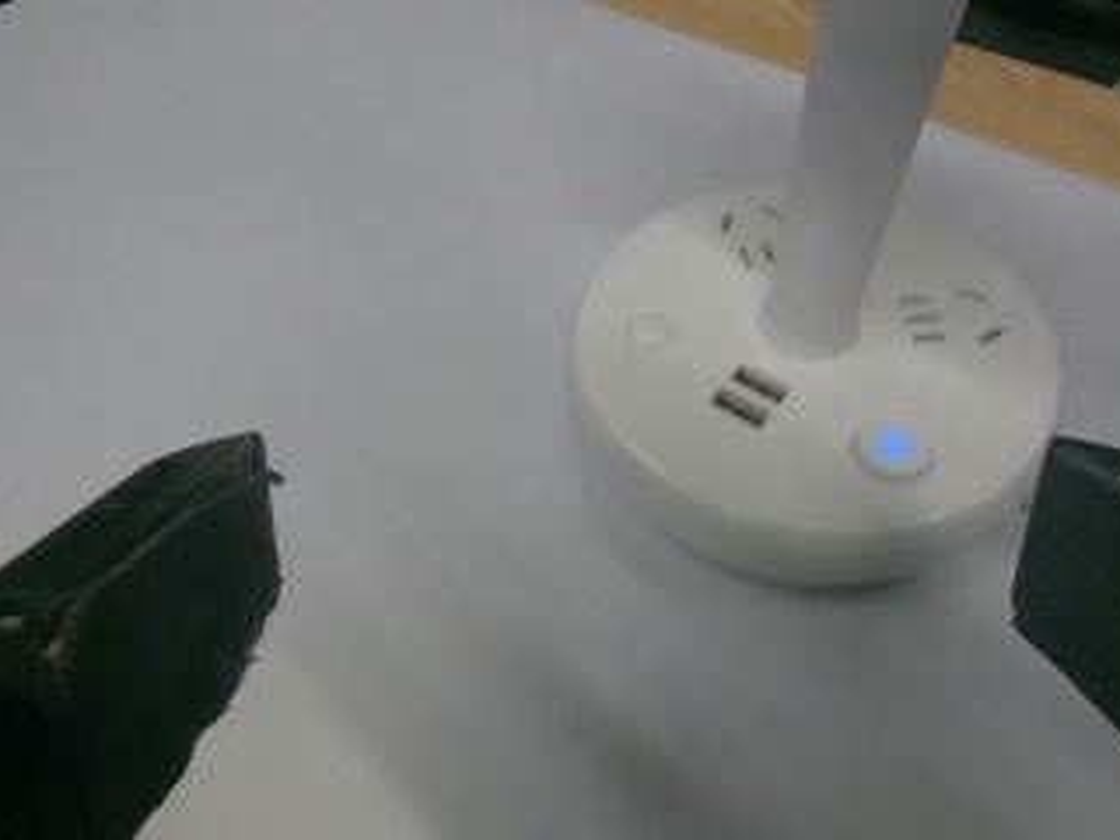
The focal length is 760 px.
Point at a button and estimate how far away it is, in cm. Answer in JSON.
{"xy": [894, 453], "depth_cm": 16.1}
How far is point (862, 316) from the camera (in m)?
0.185
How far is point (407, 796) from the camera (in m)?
0.156
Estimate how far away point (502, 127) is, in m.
0.298
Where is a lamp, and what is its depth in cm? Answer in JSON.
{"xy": [817, 376], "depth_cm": 17.5}
